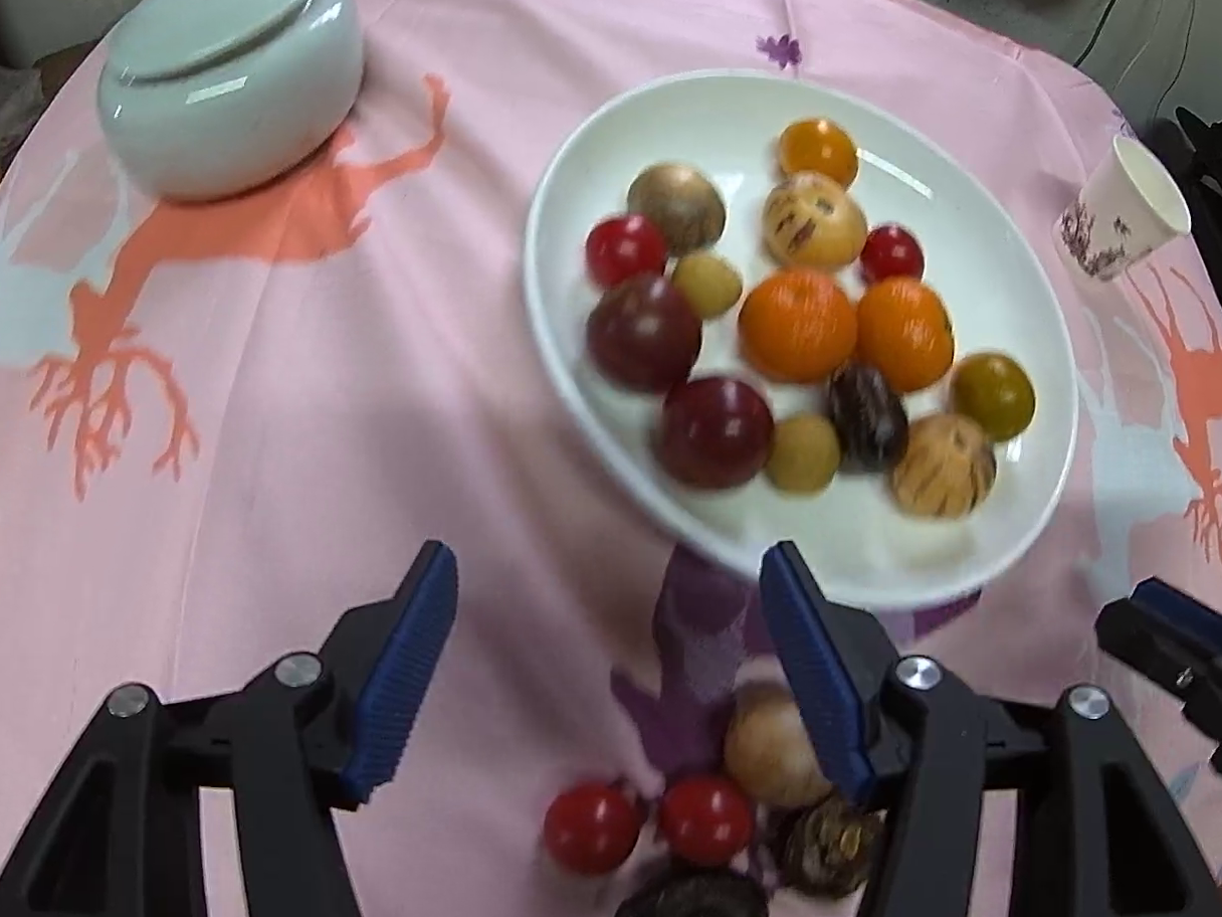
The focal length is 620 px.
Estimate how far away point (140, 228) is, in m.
0.23
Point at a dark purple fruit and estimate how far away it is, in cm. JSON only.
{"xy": [642, 332], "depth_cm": 19.8}
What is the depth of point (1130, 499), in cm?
24.3
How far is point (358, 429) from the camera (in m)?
0.21
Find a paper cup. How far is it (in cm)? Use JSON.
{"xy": [1122, 227], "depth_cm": 25.6}
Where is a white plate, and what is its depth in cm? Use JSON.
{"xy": [870, 554], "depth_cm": 20.7}
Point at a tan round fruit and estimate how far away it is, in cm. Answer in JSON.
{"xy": [703, 278], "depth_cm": 22.5}
